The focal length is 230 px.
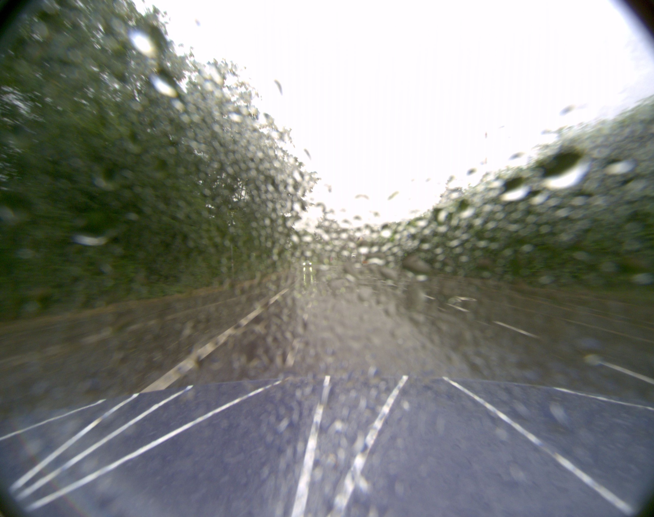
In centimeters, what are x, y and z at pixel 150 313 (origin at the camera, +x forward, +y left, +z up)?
(679, 525, -156)

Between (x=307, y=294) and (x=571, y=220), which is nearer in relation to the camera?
(x=571, y=220)

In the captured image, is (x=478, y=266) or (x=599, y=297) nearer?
(x=599, y=297)

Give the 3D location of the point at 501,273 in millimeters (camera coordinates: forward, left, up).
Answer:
(10216, -7709, -565)

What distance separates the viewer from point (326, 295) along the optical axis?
9.88 m

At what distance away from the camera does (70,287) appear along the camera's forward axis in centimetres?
611

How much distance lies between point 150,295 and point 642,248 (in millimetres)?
14122

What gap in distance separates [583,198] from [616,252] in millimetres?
2643

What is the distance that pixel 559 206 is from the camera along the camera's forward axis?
729 cm

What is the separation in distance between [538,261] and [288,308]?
30.0ft

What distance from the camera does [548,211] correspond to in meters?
7.55

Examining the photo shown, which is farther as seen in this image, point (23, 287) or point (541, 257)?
point (541, 257)

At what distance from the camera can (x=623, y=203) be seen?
5841 mm

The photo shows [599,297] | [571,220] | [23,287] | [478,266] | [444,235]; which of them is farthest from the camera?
[444,235]

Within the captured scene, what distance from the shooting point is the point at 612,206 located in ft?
19.8

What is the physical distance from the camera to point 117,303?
7.16m

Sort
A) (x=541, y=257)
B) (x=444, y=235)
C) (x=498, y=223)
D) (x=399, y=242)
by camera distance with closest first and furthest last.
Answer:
(x=541, y=257), (x=498, y=223), (x=444, y=235), (x=399, y=242)

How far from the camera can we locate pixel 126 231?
716cm

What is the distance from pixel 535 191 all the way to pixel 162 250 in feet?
45.0

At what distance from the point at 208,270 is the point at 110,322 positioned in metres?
5.30

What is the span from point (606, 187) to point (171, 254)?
1403cm

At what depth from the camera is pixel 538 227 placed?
8065 millimetres

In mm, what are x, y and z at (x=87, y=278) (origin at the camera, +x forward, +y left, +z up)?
(6206, 6500, -456)
